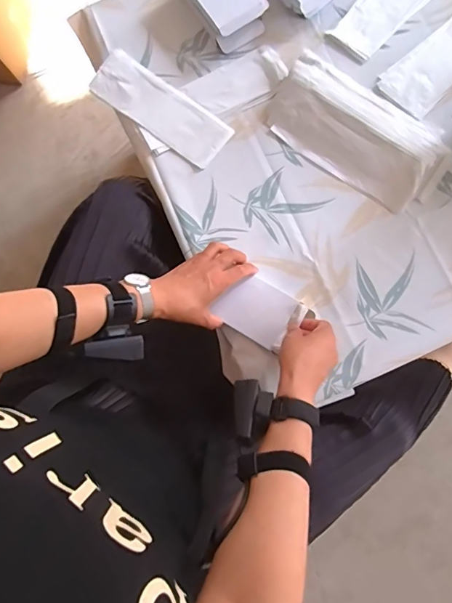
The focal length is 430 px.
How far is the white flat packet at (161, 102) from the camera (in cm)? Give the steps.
Edge pixels: (101, 66), (220, 151)
True size ≈ 24.6 cm
Apparent size = √((220 − 101)² + (151 − 66)²) = 146 px
Depth = focal length × true size ÷ apparent size = 430 × 24.6 ÷ 146 = 72.5 cm
